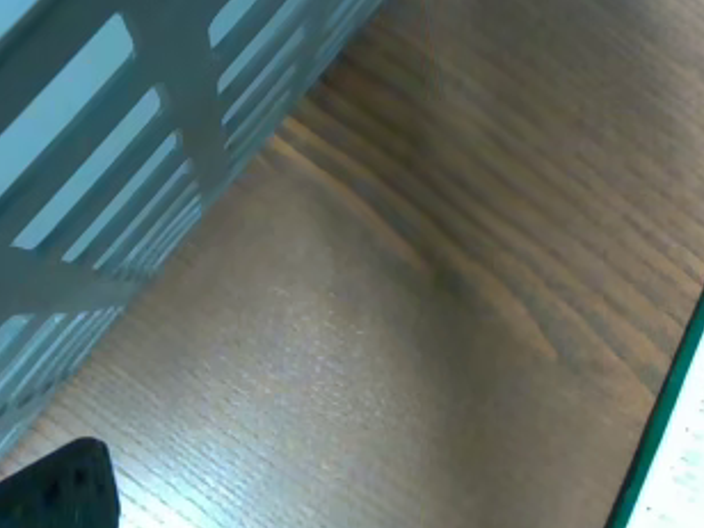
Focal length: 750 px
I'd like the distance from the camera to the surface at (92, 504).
approximately 3.9 in
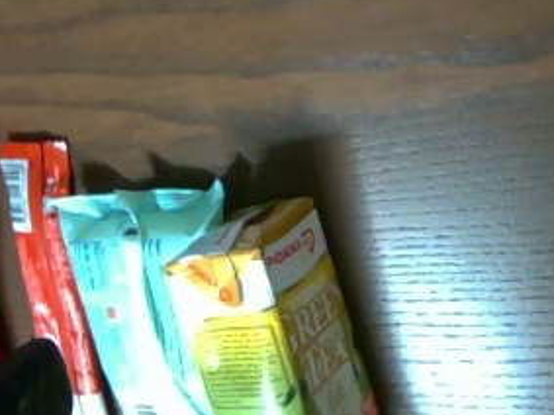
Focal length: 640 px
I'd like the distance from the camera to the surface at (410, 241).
approximately 9.7 in
